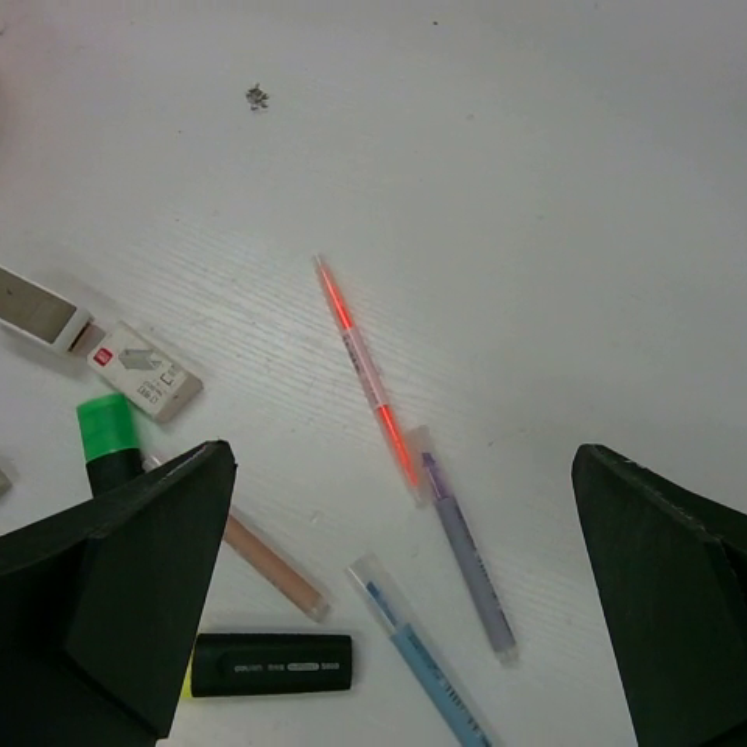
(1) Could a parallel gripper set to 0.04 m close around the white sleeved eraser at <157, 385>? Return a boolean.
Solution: true
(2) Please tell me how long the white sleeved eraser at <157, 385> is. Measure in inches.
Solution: about 2.2 in
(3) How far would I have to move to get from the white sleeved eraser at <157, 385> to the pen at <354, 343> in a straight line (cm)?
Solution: about 10.6 cm
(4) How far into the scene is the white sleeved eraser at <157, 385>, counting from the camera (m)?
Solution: about 0.321 m
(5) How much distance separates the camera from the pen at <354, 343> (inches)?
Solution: about 13.3 in
